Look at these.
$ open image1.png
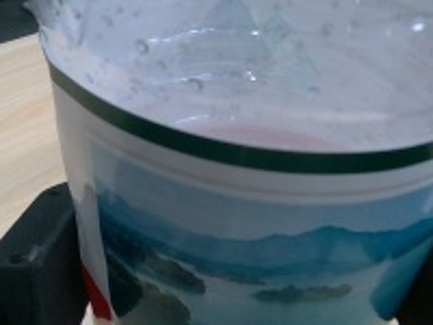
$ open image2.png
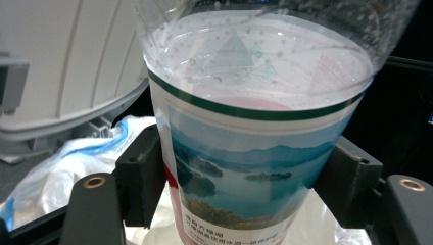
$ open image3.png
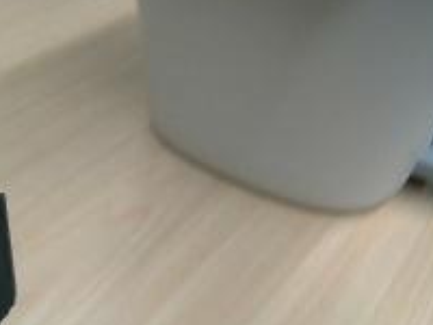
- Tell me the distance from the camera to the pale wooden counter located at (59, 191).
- Roughly 27.5 cm.
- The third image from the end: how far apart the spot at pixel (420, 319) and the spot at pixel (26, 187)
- Estimated: 22.9 cm.
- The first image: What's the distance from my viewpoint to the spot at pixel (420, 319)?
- About 8.4 cm.
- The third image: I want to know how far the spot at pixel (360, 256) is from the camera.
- 25.3 cm or so.
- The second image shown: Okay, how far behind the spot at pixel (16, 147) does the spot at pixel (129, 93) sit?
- 10.7 cm, approximately.
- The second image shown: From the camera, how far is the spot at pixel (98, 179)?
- 6.5 cm.
